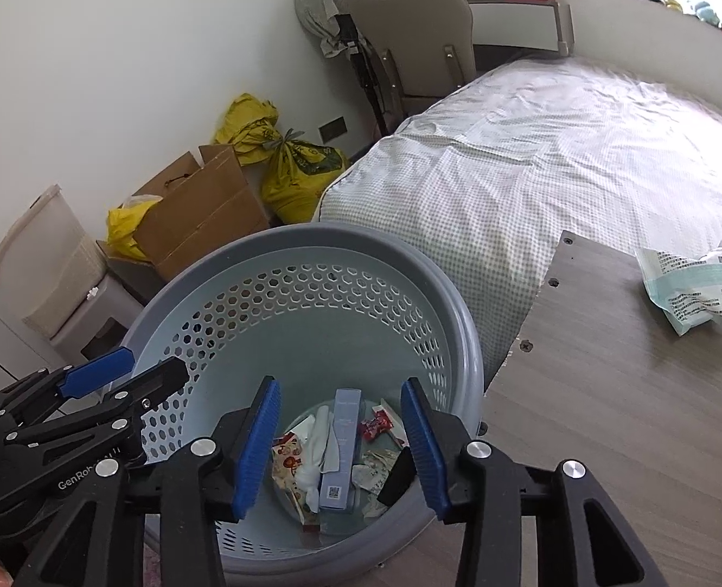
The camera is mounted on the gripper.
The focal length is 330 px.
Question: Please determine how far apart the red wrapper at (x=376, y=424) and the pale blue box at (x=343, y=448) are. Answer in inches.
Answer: 2.2 in

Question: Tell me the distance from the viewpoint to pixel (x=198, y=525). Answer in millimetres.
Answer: 48 mm

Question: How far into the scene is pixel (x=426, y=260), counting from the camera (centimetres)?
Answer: 21.8 cm

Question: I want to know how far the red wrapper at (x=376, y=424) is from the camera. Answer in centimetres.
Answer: 38.3 cm

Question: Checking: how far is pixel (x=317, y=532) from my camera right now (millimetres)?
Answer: 303 mm

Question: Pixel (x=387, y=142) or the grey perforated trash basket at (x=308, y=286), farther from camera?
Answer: pixel (x=387, y=142)

